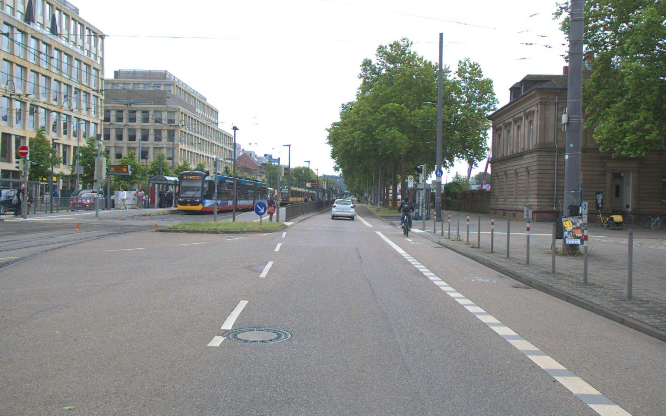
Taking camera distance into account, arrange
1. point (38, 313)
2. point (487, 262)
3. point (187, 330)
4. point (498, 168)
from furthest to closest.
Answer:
1. point (498, 168)
2. point (487, 262)
3. point (38, 313)
4. point (187, 330)

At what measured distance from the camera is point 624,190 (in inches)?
1846

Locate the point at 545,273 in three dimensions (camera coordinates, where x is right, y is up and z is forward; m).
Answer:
(4.79, -1.41, 13.48)

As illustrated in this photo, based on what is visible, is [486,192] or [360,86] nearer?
[486,192]

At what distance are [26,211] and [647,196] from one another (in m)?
42.7

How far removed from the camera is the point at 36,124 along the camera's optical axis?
7109 cm

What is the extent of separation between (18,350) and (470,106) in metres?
61.4

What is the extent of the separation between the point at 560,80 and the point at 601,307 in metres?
41.1

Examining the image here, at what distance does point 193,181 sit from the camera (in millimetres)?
49236

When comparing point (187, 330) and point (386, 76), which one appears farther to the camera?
point (386, 76)

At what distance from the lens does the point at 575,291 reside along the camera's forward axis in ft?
35.9

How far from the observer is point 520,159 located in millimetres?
50506

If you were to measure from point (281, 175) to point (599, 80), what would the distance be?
23.9 metres

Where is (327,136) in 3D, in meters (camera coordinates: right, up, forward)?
(-0.69, 8.29, 72.90)

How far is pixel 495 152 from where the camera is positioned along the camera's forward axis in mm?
60152

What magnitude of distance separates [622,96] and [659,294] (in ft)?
111

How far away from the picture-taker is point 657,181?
45527 mm

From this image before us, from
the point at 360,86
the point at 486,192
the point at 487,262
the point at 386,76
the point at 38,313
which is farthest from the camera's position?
the point at 360,86

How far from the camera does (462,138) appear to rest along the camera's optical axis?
66432 millimetres

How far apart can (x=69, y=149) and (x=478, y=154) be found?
52331 mm

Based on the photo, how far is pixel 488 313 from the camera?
28.9 ft

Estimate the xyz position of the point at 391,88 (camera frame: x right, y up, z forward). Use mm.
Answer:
(6253, 12270, 64201)

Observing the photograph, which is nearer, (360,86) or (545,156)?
(545,156)
